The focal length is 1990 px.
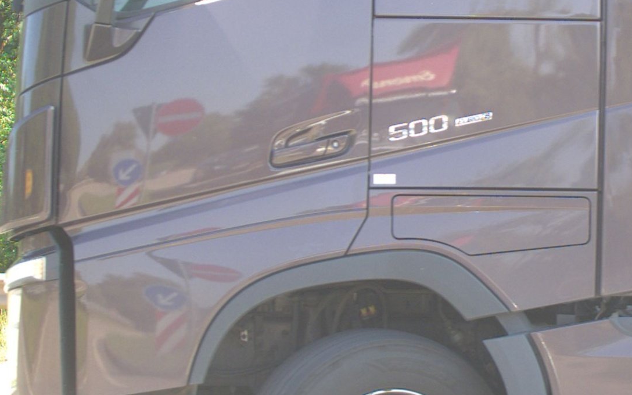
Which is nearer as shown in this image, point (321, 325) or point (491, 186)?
point (491, 186)

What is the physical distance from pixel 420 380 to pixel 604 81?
1.25m

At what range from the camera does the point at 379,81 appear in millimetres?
7105

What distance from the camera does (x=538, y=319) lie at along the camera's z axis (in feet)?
23.2

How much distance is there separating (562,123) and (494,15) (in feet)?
1.48

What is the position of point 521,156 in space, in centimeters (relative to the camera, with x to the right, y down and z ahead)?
(73, -14, 707)

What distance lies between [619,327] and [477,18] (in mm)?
1208

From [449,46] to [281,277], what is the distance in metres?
1.02

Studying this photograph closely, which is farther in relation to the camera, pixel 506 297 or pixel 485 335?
pixel 485 335

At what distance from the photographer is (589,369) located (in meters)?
7.03

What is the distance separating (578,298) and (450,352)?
0.49 metres

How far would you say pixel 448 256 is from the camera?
7095mm

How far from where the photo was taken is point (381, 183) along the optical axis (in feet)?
23.4

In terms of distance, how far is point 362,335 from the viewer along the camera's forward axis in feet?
25.1

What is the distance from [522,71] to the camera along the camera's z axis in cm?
703

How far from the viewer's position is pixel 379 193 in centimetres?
711

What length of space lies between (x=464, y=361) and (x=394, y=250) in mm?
470

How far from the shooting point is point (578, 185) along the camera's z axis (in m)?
7.05

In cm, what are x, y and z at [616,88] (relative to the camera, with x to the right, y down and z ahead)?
(107, -39, 707)

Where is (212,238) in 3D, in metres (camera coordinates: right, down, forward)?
(-0.37, 0.15, 7.16)
